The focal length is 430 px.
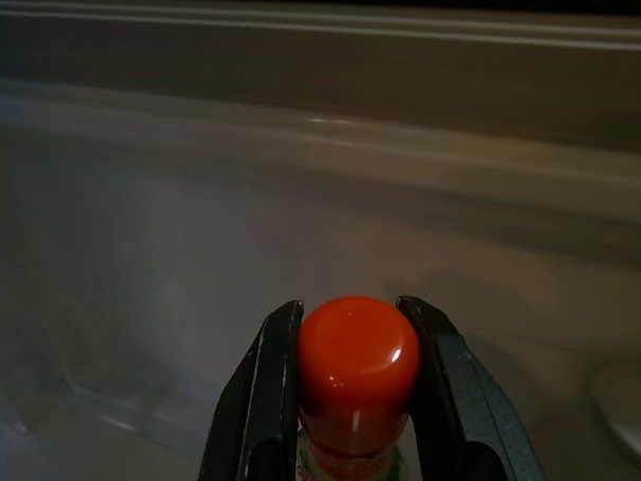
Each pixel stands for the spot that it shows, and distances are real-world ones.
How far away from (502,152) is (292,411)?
0.098 metres

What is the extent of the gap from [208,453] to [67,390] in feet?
1.106

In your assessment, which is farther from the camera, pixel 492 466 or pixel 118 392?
pixel 118 392

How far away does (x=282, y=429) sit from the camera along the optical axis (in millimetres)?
68

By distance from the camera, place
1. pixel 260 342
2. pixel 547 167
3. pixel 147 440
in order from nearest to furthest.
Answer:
pixel 260 342 → pixel 547 167 → pixel 147 440

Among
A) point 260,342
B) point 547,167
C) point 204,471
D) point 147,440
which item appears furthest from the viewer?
point 147,440

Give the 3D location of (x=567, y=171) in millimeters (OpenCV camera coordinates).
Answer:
(71, -20, 124)

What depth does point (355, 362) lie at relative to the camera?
0.081m

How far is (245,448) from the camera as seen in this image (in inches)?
2.59

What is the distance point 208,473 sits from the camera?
63 millimetres

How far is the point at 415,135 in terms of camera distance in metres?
0.138

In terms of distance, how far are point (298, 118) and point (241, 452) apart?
0.114m

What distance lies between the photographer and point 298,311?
3.76 inches

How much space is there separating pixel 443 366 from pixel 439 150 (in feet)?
0.261

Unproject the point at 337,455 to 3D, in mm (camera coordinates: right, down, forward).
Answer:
(4, 46, 91)

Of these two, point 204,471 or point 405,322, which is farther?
point 405,322

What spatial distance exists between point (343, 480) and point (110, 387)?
29.0 cm

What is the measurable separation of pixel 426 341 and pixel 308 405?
27 millimetres

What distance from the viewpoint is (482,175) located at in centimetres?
13.5

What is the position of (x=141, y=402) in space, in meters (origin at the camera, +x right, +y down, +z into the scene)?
(-0.135, 0.122, 0.321)

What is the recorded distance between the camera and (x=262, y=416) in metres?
0.070

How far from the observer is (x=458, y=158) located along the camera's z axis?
135mm

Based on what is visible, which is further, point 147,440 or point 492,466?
point 147,440
